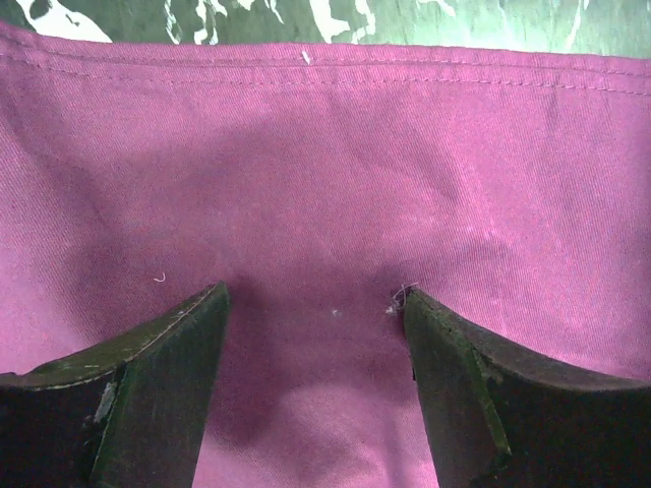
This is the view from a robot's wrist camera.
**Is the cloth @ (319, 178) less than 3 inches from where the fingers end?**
Yes

